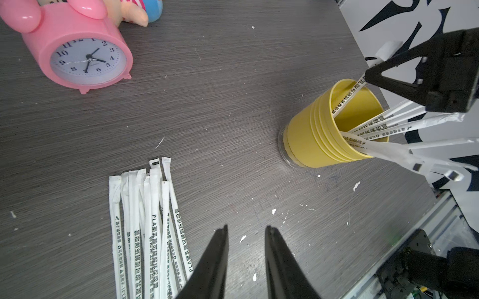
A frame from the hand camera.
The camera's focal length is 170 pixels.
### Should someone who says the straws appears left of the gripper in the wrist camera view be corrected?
yes

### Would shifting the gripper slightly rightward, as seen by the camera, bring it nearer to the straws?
yes

